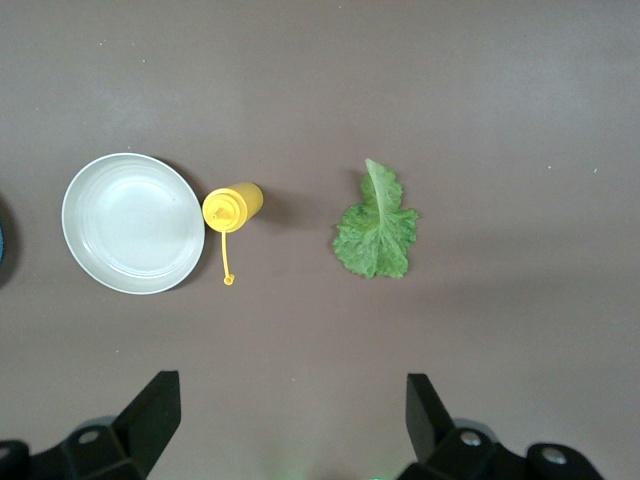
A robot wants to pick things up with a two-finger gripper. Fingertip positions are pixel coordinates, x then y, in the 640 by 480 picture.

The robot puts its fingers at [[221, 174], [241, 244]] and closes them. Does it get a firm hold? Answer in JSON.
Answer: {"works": true}

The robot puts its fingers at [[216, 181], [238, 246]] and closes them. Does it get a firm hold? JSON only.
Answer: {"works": true}

